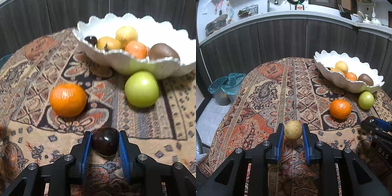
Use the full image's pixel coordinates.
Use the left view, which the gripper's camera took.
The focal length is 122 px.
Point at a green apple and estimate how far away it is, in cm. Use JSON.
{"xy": [141, 89], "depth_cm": 14.1}
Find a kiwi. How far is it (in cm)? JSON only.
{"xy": [162, 51], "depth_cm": 18.0}
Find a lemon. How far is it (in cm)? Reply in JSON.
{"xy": [126, 34], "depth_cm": 22.5}
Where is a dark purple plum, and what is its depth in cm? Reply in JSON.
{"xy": [106, 141], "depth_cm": 10.5}
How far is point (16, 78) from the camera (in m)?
0.213
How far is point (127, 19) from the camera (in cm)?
30.4
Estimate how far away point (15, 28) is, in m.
0.645
